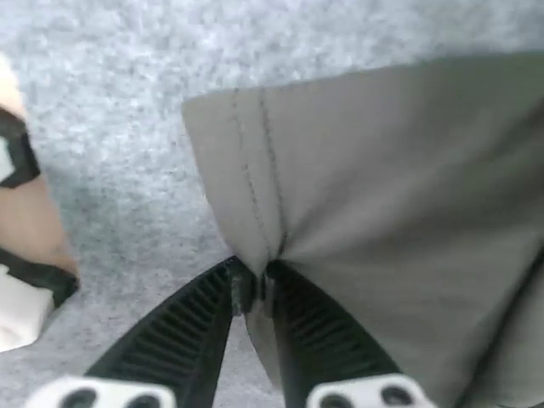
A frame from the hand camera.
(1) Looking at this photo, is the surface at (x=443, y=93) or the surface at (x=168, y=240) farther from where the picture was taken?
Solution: surface at (x=168, y=240)
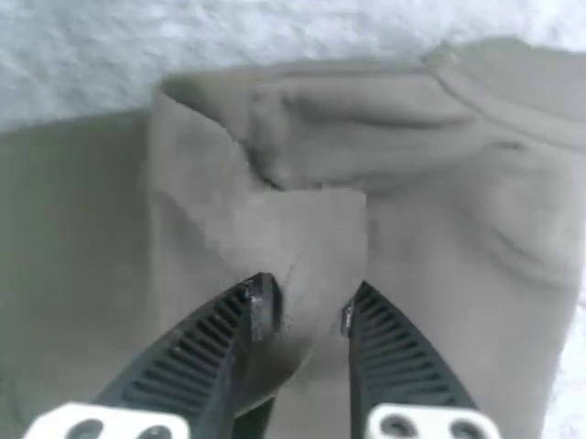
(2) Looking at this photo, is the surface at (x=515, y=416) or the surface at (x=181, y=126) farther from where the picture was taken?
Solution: surface at (x=515, y=416)
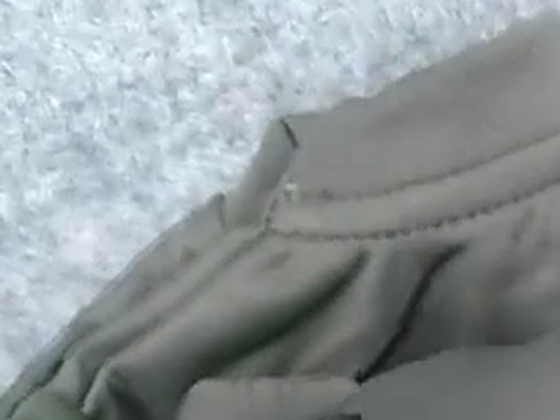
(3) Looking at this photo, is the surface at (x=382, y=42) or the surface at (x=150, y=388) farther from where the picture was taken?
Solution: surface at (x=382, y=42)
